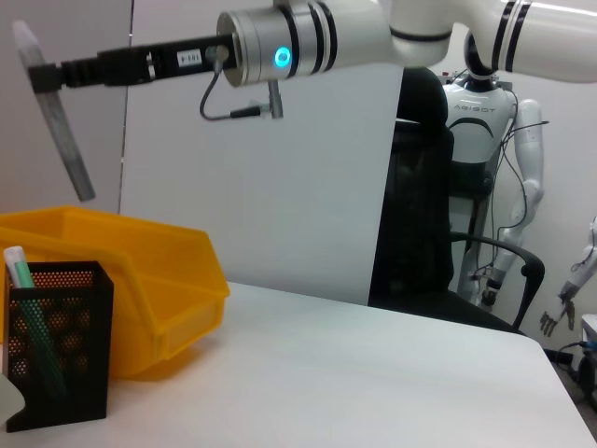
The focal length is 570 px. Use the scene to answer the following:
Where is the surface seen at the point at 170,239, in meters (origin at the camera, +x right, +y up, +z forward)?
(-0.131, -0.014, 0.611)

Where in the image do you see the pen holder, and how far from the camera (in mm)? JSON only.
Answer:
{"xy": [56, 346], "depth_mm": 420}

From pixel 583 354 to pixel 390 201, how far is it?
53.39 inches

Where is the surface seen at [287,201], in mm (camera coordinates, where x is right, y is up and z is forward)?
(-7, 38, 862)

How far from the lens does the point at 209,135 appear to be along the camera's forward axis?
0.852 metres

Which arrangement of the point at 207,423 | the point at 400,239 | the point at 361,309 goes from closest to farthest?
the point at 207,423 < the point at 361,309 < the point at 400,239

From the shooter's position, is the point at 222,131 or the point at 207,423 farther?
the point at 222,131

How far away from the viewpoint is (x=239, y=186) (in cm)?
86.3

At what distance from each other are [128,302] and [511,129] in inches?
84.40

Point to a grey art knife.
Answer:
(59, 131)

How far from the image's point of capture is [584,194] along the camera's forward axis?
101.13 inches

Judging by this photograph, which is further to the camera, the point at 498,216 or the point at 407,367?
the point at 498,216

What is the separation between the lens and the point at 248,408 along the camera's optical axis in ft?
1.612

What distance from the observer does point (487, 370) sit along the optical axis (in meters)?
0.640

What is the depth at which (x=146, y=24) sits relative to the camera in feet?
2.724

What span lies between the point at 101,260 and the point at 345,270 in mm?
459

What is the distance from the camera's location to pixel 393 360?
63.3 centimetres

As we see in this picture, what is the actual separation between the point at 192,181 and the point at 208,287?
0.302 meters

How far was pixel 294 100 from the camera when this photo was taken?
832mm

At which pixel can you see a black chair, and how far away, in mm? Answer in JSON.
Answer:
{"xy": [420, 225], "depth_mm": 1988}
